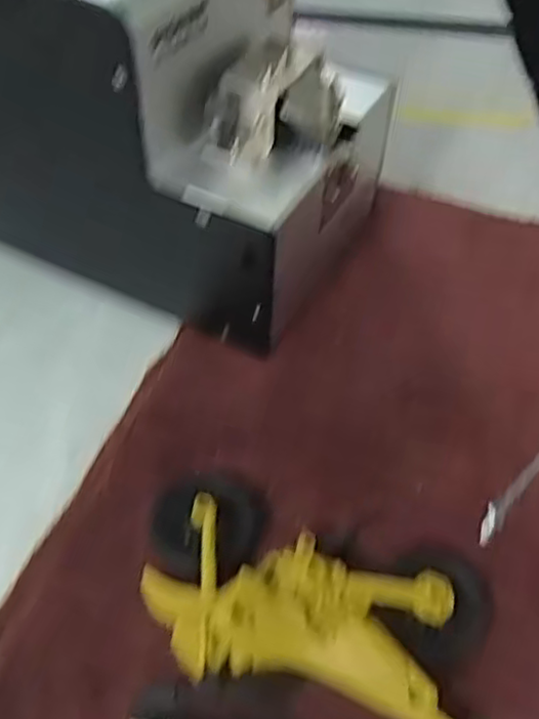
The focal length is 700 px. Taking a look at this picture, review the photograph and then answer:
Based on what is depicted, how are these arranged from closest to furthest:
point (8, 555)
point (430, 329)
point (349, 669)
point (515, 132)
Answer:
point (349, 669), point (8, 555), point (430, 329), point (515, 132)

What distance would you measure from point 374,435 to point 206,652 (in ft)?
0.362

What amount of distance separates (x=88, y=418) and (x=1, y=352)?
2.11 inches

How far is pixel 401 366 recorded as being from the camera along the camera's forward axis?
1.010 ft

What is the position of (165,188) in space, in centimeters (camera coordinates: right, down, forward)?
(-4.0, -6.6, 27.1)

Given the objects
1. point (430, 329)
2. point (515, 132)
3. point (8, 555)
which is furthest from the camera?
point (515, 132)

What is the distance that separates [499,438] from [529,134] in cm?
26.7

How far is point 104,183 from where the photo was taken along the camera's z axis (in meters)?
0.356

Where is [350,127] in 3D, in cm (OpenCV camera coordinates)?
(3.6, -10.2, 30.8)

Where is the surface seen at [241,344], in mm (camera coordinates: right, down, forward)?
(-12, -6, 309)

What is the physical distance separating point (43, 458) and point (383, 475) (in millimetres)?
140

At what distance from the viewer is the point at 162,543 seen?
24.9 cm

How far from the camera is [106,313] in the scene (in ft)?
1.083

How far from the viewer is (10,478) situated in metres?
0.284

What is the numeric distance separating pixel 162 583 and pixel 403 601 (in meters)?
0.080

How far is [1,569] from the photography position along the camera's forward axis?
260 millimetres

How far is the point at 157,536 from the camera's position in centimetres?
25.0

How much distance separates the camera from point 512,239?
1.210 ft

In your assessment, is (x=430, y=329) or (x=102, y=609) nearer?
(x=102, y=609)

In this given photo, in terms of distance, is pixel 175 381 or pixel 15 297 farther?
pixel 15 297

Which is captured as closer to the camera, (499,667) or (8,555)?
(499,667)

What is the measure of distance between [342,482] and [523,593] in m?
0.075

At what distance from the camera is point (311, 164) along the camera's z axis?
0.287 m
